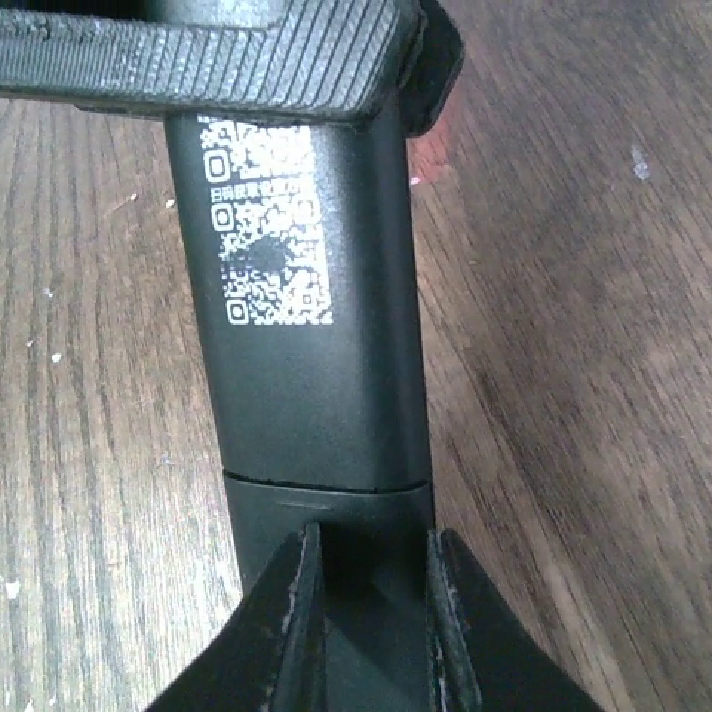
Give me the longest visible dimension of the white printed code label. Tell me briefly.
Around 28 millimetres, longest side.
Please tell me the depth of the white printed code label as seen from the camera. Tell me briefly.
81 millimetres.
